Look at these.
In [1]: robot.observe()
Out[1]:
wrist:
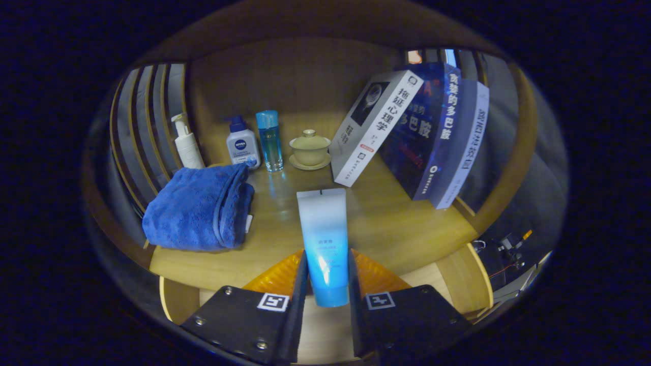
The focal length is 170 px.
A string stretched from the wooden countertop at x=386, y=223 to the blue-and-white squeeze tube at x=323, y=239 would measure 5.0 inches.
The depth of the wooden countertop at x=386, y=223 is 8.5 inches.
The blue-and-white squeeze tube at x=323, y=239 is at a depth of 4.8 inches.
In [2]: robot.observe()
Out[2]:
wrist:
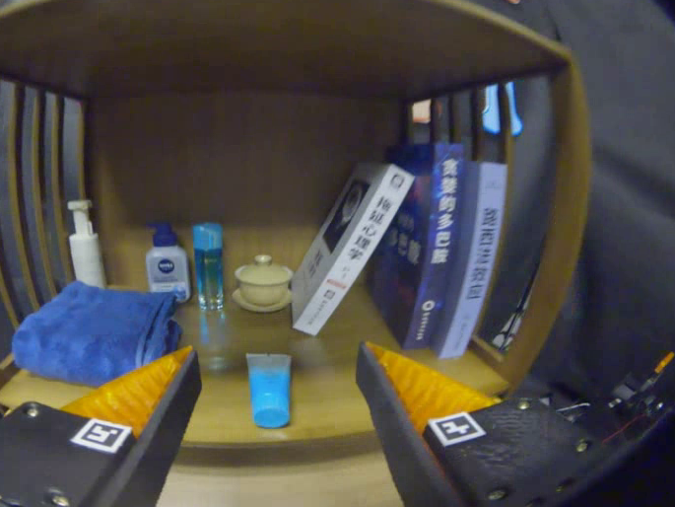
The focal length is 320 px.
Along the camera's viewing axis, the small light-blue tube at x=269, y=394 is 9.5 inches out.
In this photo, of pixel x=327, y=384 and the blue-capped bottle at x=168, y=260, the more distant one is the blue-capped bottle at x=168, y=260.
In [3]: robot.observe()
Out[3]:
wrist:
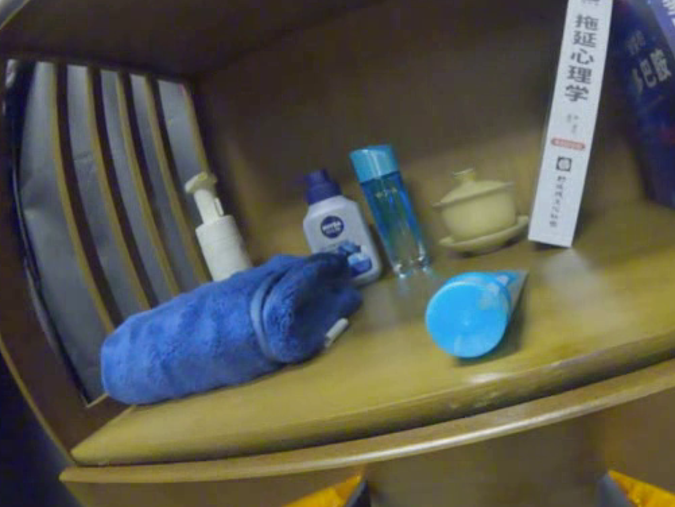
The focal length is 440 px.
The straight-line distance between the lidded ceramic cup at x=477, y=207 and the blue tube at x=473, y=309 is 8.9 inches.
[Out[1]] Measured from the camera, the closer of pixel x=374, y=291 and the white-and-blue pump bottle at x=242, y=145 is pixel x=374, y=291.
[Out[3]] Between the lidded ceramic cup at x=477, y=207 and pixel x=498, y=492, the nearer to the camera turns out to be pixel x=498, y=492.
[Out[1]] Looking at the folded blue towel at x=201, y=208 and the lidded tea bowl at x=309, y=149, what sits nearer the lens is the folded blue towel.
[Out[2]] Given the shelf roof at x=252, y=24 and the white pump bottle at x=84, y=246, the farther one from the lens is the white pump bottle.
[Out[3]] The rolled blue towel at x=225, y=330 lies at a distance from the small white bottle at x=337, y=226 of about 8.7 inches.
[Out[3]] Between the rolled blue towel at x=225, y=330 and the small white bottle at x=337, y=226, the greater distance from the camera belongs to the small white bottle.
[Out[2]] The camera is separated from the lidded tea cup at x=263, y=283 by 16.2 inches.
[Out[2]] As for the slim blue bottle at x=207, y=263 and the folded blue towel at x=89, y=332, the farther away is the slim blue bottle.
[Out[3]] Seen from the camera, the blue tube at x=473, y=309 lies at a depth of 6.0 inches.
